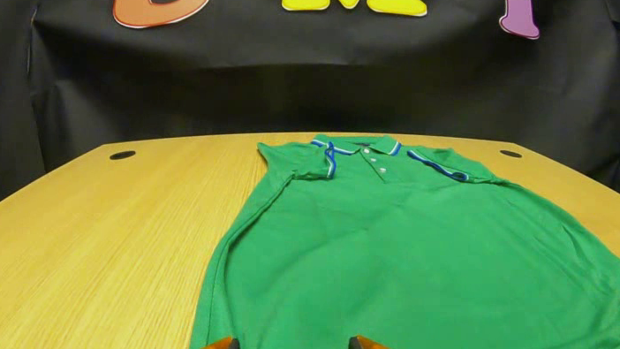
Q: Point to the shirt, then give the depth in cm.
A: x=404, y=267, 18.8 cm
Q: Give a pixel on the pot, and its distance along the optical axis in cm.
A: Not in the image
